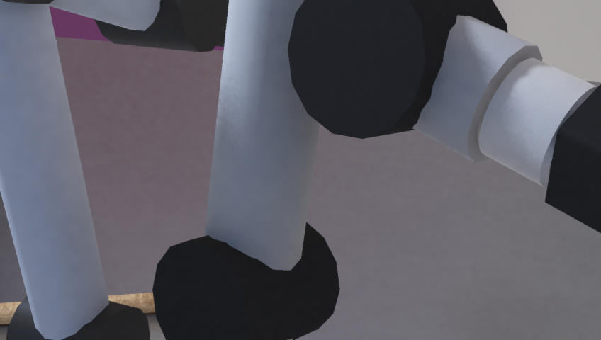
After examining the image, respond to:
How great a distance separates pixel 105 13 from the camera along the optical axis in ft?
1.878

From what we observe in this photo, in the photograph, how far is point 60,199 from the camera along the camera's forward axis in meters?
0.554

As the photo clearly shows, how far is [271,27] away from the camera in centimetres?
48.6

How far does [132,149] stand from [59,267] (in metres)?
1.460

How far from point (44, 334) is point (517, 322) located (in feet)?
2.154

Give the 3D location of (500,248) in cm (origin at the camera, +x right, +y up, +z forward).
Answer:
(33.7, -13.3, 136.9)

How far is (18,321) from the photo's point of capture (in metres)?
0.620

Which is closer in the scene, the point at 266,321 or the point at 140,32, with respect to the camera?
the point at 266,321

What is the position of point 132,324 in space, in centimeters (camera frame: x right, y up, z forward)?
(-13.0, -11.9, 62.9)

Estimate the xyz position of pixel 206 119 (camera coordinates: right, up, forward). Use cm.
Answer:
(-29.2, 15.8, 253.0)

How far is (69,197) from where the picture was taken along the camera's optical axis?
22.03 inches

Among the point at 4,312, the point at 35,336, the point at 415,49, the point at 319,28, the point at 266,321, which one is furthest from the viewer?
the point at 4,312

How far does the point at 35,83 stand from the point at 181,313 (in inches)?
6.96

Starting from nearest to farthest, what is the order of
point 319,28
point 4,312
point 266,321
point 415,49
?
point 415,49 < point 319,28 < point 266,321 < point 4,312

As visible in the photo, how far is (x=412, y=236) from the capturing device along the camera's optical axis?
1407 mm

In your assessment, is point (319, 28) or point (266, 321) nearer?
point (319, 28)

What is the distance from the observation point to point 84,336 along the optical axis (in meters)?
0.596

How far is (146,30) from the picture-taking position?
0.616 m

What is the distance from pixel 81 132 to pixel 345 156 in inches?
28.16

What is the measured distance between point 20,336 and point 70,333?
0.045 meters

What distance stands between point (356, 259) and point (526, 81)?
0.888 m

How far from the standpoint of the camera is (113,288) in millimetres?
1086
